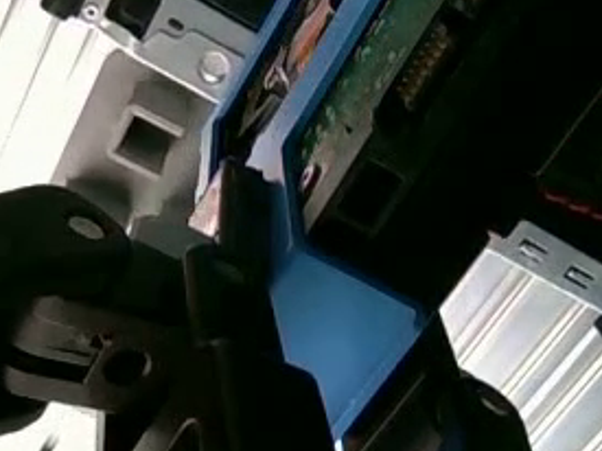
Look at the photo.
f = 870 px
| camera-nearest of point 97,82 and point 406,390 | Point 406,390. |
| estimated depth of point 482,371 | 0.543 m. |
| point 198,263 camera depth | 0.114 m. |
